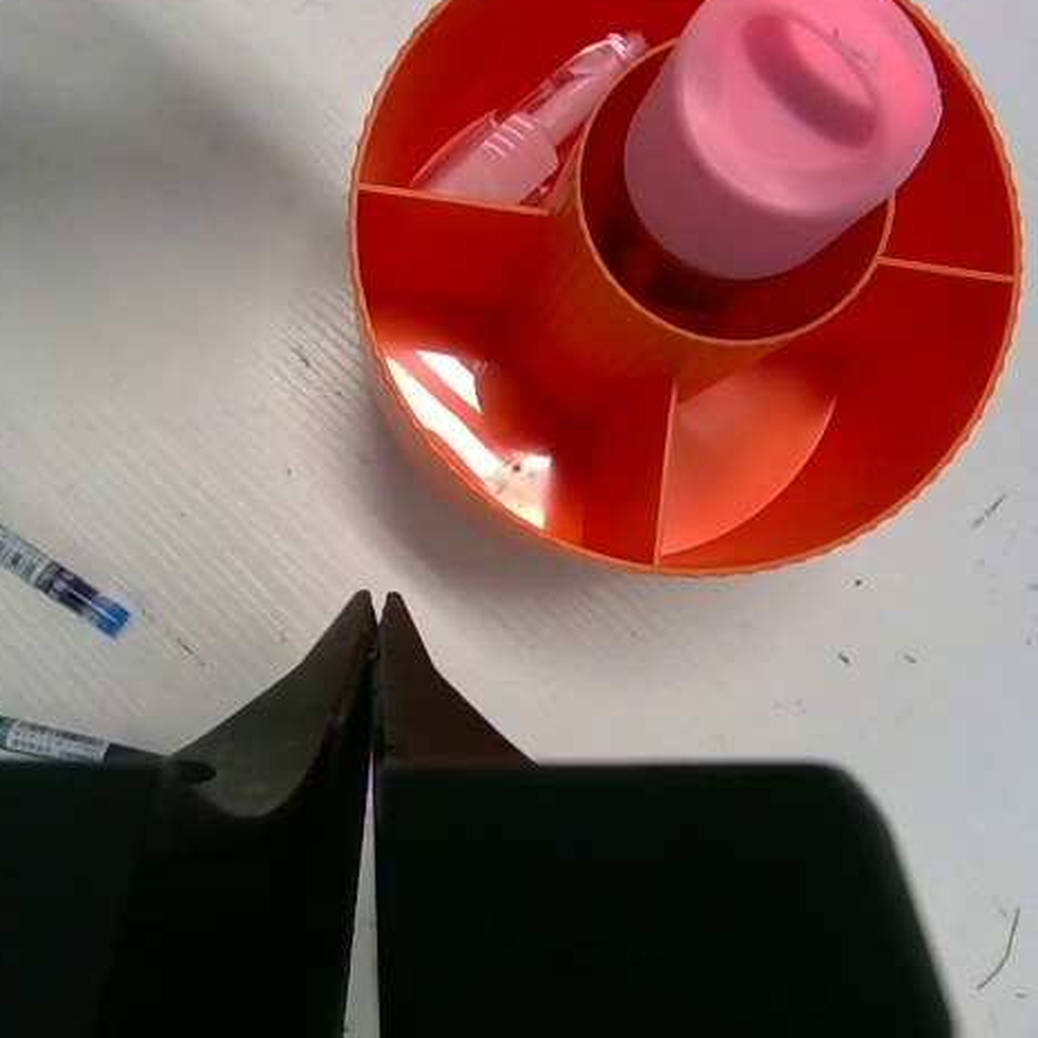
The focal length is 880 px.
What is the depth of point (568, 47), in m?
0.231
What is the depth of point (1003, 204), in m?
0.191
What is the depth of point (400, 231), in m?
0.199
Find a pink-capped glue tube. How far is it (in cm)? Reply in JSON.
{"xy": [793, 110], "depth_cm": 12.7}
